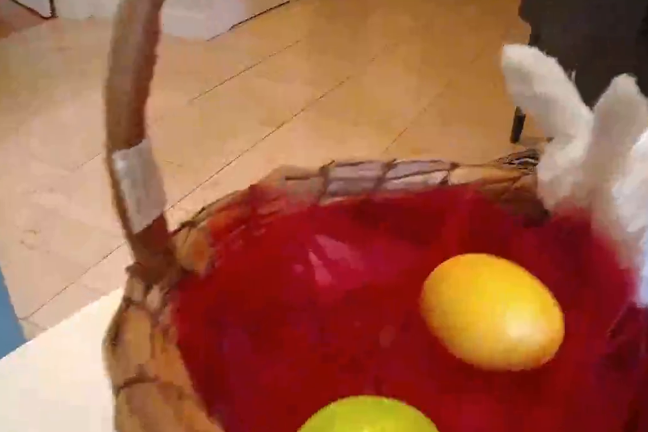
- width across the yellow egg: 53 mm
